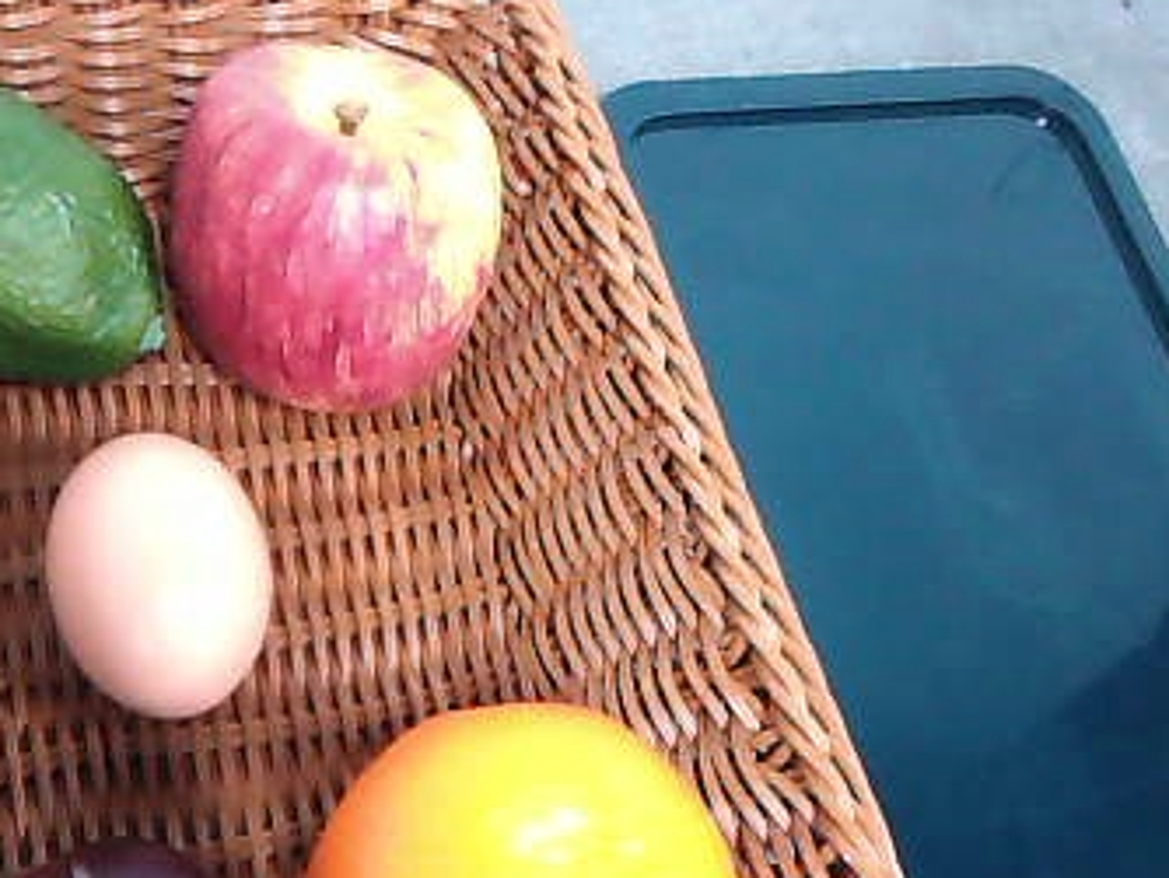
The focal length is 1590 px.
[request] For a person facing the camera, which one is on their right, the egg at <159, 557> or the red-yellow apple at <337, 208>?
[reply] The egg
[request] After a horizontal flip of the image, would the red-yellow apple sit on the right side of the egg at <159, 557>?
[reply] No
